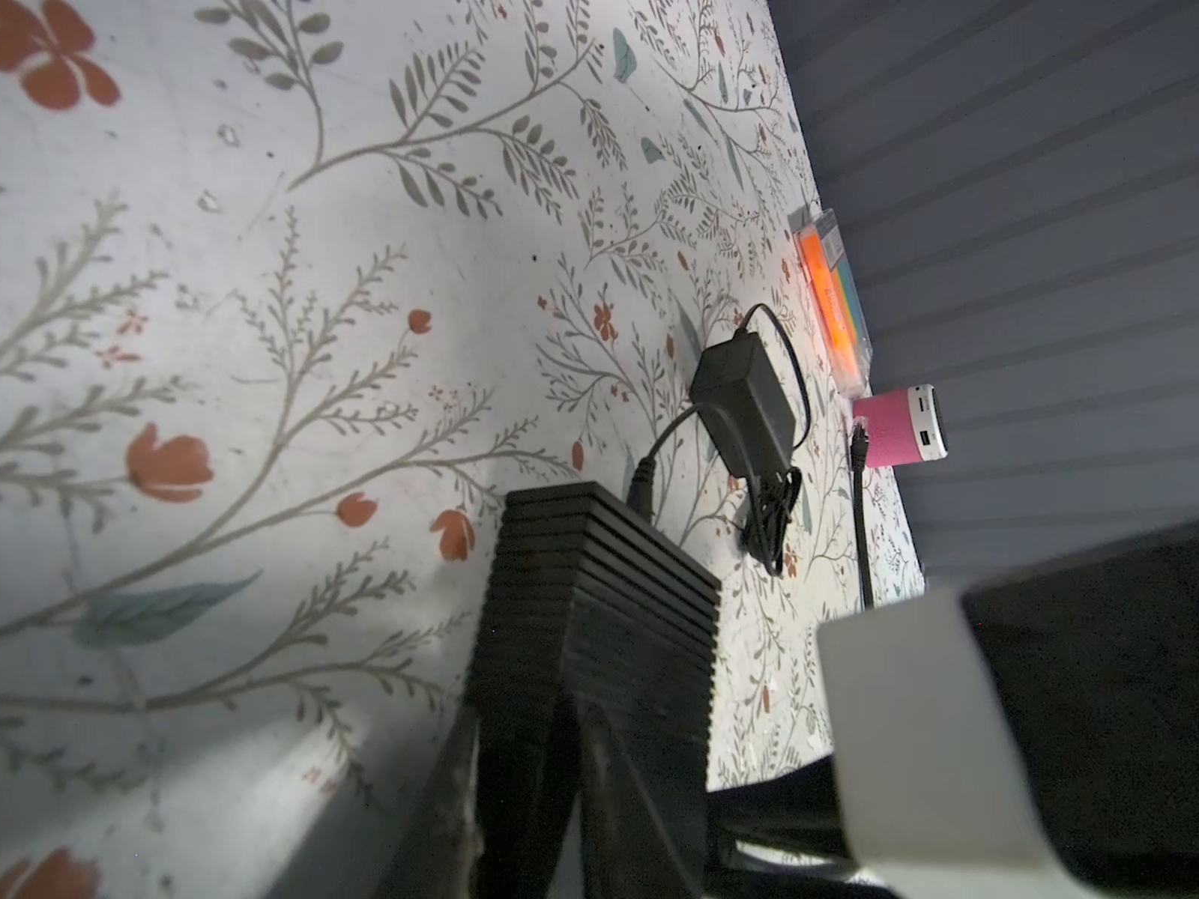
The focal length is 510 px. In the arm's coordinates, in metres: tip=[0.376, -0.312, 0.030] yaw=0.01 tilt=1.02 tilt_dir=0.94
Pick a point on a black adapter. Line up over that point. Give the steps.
Black adapter: pixel (736, 382)
Spot straight below the gripper: (524, 741)
Error right in the image ≈ 0.119 m
Error up in the image ≈ 0.105 m
Image right, in the arm's axes = (cos(yaw), sin(yaw)) = (cos(0.01), sin(0.01)) = (1.000, 0.010)
Image up, in the arm's axes = (-sin(yaw), cos(yaw)) = (-0.010, 1.000)
Move = error right · image right + error up · image up = 0.119 · (1.000, 0.010) + 0.105 · (-0.010, 1.000) = (0.118, 0.106) m
Goal = tip + move = (0.376, -0.312) + (0.118, 0.106) = (0.494, -0.206) m
Length of the move = √(0.118² + 0.106²) = 0.159 m
Lined up already (within 0.02 m)? 0.159 ≥ 0.02, so no
